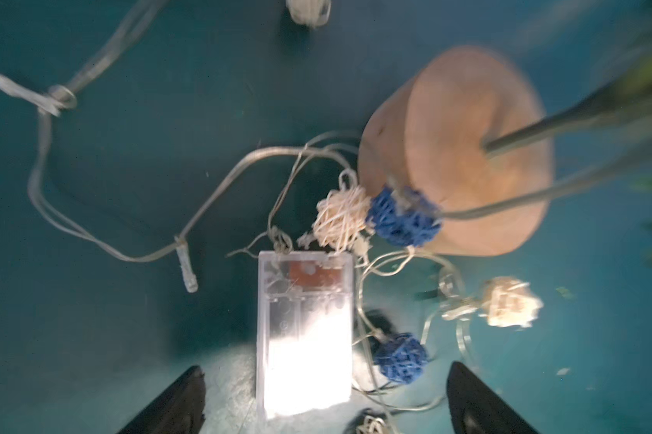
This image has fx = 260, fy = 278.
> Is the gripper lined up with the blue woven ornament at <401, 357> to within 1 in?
no
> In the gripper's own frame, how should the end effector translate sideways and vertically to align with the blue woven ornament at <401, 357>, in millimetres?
right: 44 mm and down: 48 mm
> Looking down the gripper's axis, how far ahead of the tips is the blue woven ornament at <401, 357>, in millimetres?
38 mm
